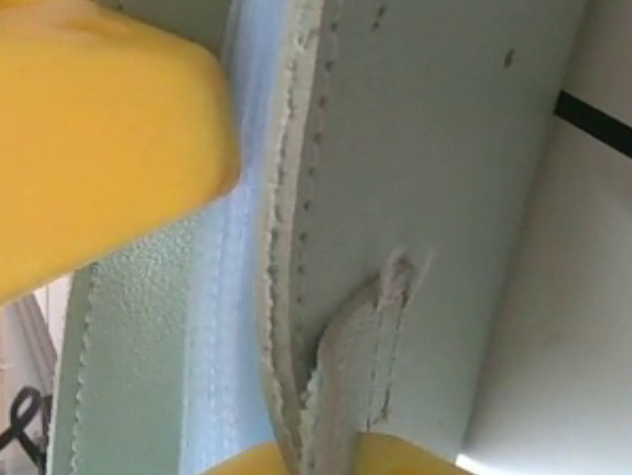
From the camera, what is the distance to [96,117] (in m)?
0.081

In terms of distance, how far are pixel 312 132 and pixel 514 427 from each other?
0.091m

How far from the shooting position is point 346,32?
71 millimetres

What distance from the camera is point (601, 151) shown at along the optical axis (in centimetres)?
12.0

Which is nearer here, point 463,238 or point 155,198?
point 155,198

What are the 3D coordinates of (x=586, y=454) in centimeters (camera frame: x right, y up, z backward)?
(4.2, -3.4, -13.2)

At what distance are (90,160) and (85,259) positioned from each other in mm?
11

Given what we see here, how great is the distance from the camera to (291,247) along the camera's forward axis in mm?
77

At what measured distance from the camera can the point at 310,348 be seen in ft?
0.271

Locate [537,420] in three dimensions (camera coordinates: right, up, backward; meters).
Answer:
(0.037, -0.030, -0.141)

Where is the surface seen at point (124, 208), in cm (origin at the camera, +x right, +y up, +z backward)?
(-1.9, 0.3, -8.5)

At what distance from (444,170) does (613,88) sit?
0.034 metres

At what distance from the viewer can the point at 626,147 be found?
0.380 ft

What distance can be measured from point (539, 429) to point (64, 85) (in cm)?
9.8

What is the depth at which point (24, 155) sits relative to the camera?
81mm

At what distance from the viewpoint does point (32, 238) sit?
0.274ft

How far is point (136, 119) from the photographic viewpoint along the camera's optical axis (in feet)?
0.267

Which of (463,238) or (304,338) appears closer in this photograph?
(304,338)

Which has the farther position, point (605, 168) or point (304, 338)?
point (605, 168)

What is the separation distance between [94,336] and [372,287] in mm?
46
